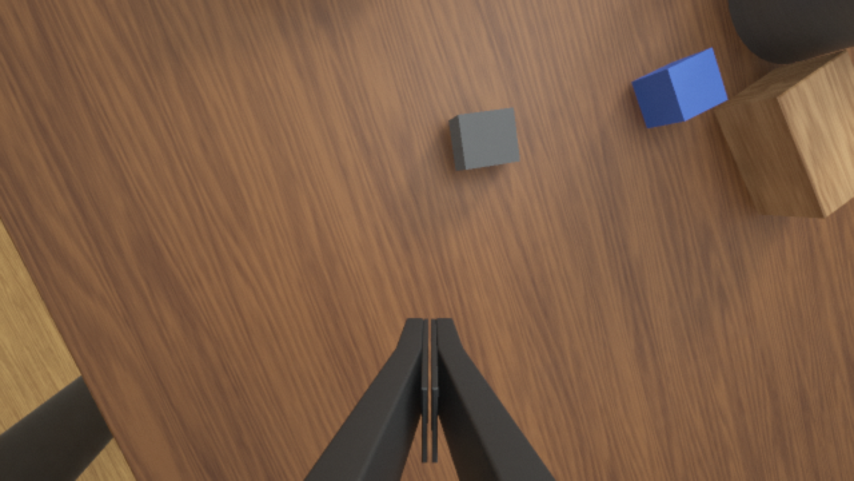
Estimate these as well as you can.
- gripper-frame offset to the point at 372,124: left by 29 mm / up by 68 mm / forward by 107 mm
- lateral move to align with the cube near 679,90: right by 129 mm
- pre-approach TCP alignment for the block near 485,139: right by 28 mm / up by 61 mm
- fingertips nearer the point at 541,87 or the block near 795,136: the point at 541,87
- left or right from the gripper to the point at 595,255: right
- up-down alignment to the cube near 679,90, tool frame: up by 85 mm
